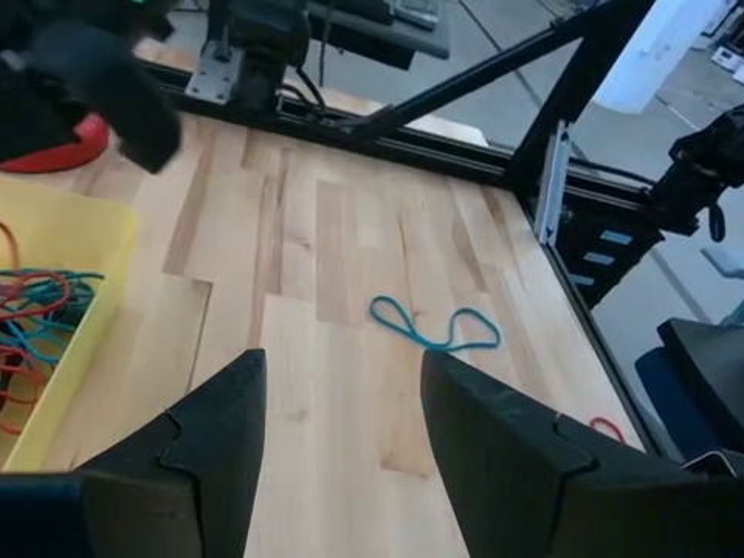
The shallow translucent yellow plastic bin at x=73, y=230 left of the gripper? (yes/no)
yes
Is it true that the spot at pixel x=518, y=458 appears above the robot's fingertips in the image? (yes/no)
no
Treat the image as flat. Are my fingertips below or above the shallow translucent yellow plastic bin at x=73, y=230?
below
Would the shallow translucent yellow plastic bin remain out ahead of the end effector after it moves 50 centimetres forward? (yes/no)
no
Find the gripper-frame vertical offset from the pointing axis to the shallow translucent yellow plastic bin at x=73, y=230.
down 3.3 centimetres
